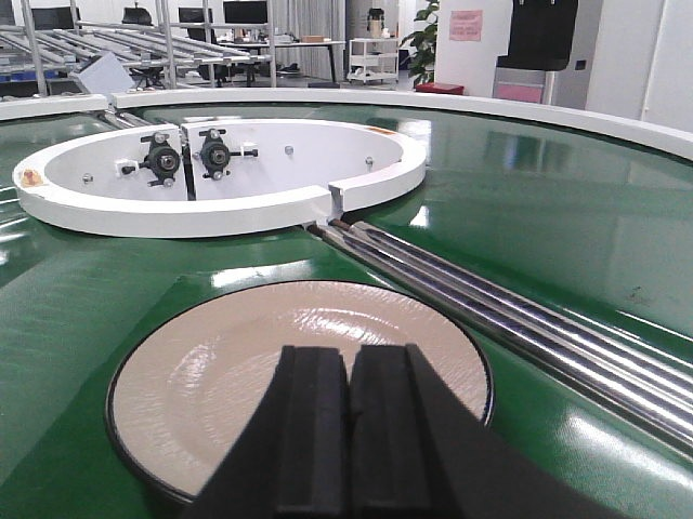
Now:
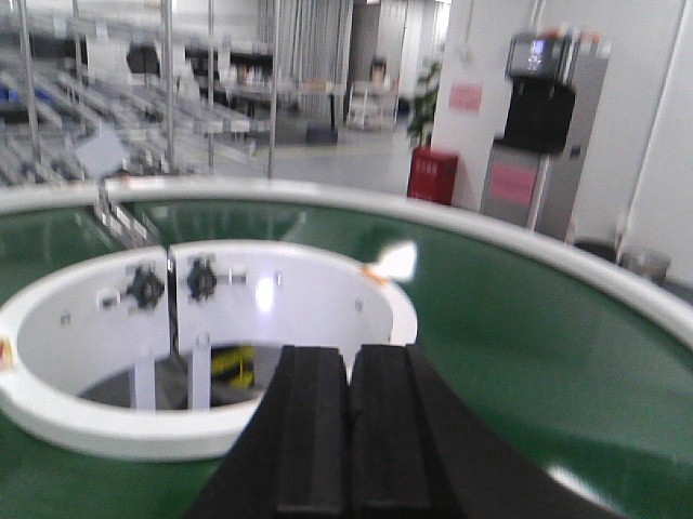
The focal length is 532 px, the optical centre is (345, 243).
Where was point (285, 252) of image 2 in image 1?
[293, 121]
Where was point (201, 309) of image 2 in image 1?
[218, 186]
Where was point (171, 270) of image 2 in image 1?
[185, 146]
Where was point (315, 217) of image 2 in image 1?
[323, 111]
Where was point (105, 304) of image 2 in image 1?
[125, 171]
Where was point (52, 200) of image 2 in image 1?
[63, 105]
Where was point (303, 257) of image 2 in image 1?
[312, 125]
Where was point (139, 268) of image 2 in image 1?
[153, 136]
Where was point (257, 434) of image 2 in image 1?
on the gripper
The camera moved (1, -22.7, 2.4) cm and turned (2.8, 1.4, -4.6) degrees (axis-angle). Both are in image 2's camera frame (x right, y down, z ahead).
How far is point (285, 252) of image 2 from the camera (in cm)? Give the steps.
Same point in image 1: (293, 121)
Lens distortion: small
Without the rotation = (293, 121) rotated by (-2.8, -1.4, 4.6) degrees = (289, 144)
Disparity in y = 144 - 252 = -108 px
Pixels from centre = 144 - 243 = -99 px
Depth = (focal length * move down - pixels from centre * move ahead) / disparity = (532 * (-22.7) - (-99) * 2.4) / (-108) = (-12076.4 - (-237.6)) / (-108) = -11838.8 / (-108) = 109.6 cm
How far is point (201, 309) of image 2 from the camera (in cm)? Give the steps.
Same point in image 1: (218, 186)
Lens distortion: small
Without the rotation = (218, 186) rotated by (-2.8, -1.4, 4.6) degrees = (209, 201)
Disparity in y = 201 - 309 = -108 px
Pixels from centre = 201 - 243 = -42 px
Depth = (focal length * move down - pixels from centre * move ahead) / disparity = (532 * (-22.7) - (-42) * 2.4) / (-108) = (-12076.4 - (-100.8)) / (-108) = -11975.6 / (-108) = 110.9 cm
